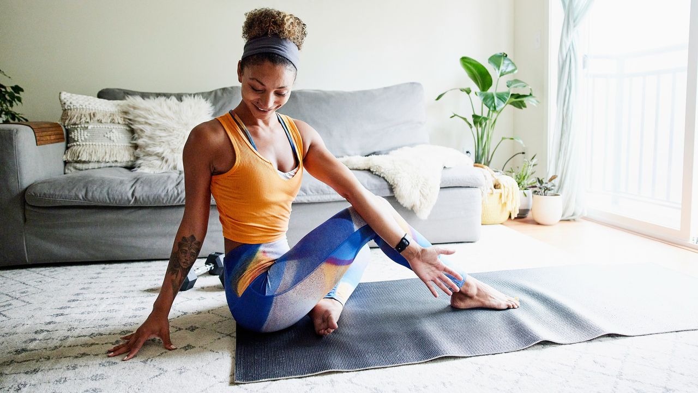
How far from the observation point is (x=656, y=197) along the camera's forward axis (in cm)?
346

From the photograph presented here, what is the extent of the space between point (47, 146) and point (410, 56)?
2522 millimetres

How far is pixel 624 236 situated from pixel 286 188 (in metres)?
2.32

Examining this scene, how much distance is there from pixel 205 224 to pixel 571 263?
170cm

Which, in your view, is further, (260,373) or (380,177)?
(380,177)

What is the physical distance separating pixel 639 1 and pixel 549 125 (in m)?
1.00

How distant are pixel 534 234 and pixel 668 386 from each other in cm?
177

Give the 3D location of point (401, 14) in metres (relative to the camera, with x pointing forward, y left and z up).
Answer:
(3.78, -0.40, 1.38)

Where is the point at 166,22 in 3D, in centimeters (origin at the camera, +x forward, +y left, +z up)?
(349, 128, 121)

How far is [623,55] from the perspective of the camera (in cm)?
354

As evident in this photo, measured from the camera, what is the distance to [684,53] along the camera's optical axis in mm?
3227

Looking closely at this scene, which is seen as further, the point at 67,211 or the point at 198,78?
the point at 198,78

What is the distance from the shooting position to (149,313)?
1.82m

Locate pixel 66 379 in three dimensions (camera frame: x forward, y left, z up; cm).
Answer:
(135, 76, -49)

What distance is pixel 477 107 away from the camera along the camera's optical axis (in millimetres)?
3938

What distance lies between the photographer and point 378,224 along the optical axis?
1467mm

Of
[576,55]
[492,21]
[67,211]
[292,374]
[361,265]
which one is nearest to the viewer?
[292,374]

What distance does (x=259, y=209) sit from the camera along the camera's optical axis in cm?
143

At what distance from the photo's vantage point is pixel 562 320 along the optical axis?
163 cm

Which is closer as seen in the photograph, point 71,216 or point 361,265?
point 361,265

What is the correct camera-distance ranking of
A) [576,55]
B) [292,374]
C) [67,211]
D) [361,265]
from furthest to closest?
1. [576,55]
2. [67,211]
3. [361,265]
4. [292,374]

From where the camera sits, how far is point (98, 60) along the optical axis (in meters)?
3.45

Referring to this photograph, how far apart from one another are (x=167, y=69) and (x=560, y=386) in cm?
323
